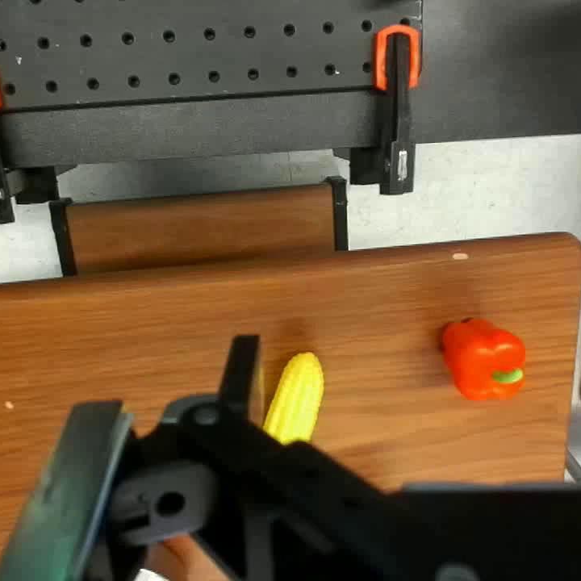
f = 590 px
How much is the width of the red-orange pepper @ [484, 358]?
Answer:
My estimate is 0.054m.
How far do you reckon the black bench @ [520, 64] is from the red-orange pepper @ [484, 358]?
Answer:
roughly 0.223m
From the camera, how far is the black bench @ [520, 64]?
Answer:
Roughly 0.438m from the viewpoint.
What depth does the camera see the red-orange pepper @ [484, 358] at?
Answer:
Depth: 0.382m.
